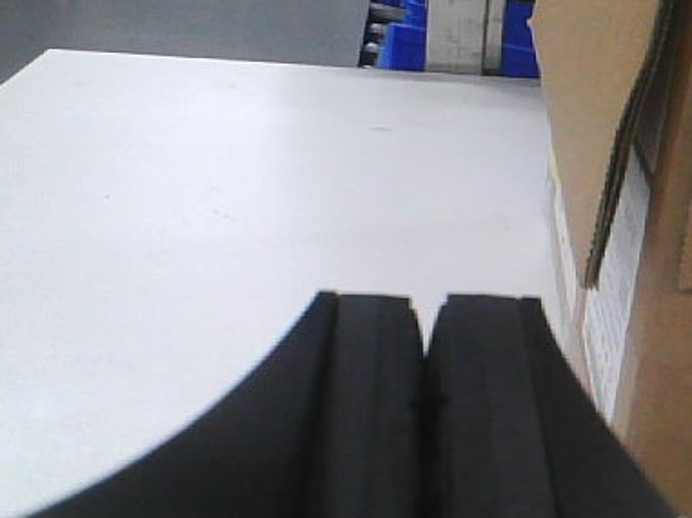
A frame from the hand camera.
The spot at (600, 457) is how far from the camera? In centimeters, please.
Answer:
8 centimeters from the camera.
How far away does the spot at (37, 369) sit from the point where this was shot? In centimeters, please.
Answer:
That's 41 centimeters.
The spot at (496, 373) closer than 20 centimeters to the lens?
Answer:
Yes.
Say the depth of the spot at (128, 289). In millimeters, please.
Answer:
Close to 462 millimeters.
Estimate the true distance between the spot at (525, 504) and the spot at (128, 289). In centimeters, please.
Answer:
Roughly 41 centimeters.
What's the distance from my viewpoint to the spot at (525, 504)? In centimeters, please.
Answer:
Approximately 8 centimeters.
